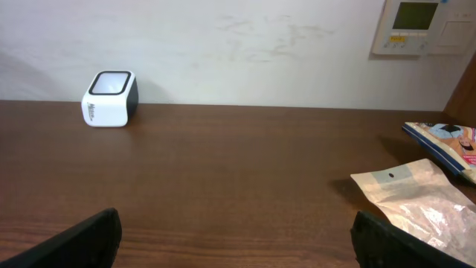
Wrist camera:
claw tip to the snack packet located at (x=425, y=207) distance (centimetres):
34
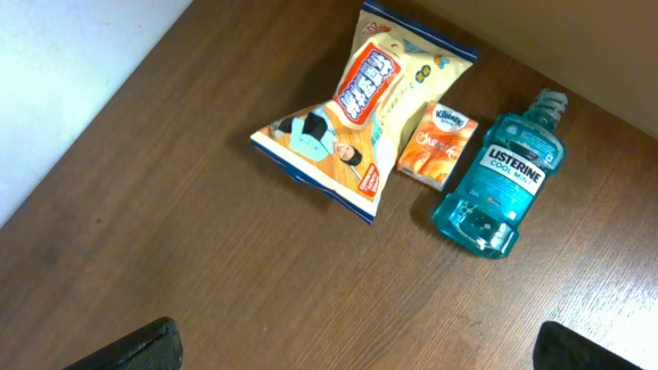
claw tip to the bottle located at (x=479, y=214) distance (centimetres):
27
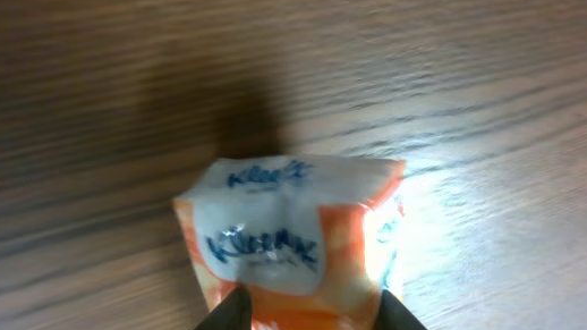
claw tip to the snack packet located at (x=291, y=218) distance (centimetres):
3
